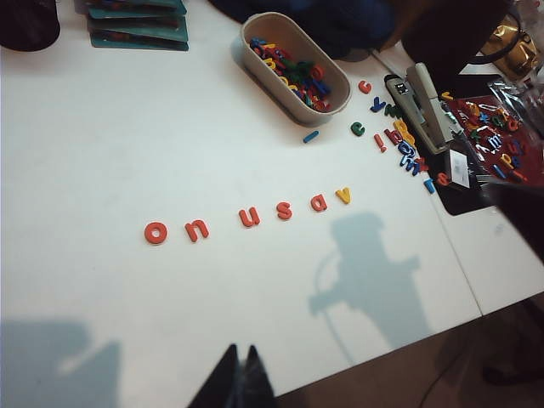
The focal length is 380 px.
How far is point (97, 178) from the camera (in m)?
0.445
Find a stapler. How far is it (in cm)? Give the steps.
Location: (427, 121)
Edges: (406, 77), (438, 153)
Apparent span = √((438 − 406)² + (153 − 77)²) = 82 px
Real span ≈ 14.6 cm
Depth = focal length × real span / apparent span = 380 × 14.6 / 82 = 67.7 cm
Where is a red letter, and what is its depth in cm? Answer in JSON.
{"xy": [199, 224], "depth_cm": 46.6}
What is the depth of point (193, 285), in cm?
43.7
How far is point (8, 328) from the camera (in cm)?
35.8
